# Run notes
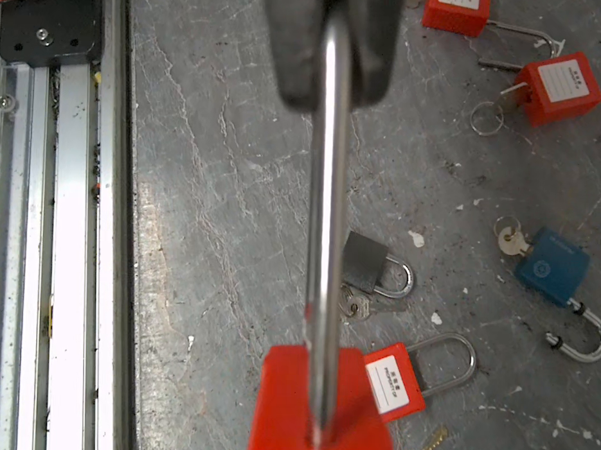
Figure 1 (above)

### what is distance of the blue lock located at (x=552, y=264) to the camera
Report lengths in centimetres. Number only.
28

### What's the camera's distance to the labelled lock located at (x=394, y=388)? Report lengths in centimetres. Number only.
25

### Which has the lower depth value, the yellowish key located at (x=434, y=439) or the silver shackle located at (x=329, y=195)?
silver shackle

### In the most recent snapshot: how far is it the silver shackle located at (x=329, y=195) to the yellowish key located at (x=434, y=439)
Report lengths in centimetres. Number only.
25

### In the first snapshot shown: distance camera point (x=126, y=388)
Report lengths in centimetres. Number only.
27

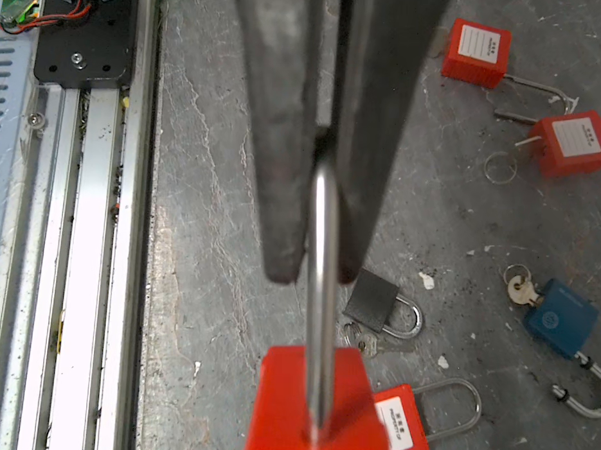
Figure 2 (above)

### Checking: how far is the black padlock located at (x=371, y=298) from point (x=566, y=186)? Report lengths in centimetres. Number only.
18

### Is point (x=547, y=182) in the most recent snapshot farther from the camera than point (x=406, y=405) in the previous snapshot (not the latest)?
yes

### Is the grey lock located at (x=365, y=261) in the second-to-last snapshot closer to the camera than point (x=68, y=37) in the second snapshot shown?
yes

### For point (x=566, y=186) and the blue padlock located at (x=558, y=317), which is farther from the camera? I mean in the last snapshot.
point (x=566, y=186)

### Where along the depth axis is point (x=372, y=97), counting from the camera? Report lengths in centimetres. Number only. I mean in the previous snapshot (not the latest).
6

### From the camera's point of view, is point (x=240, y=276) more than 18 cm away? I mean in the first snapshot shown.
yes

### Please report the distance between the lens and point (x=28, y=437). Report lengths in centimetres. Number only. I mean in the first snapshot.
26

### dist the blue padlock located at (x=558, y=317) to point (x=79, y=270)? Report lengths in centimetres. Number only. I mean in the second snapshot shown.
32

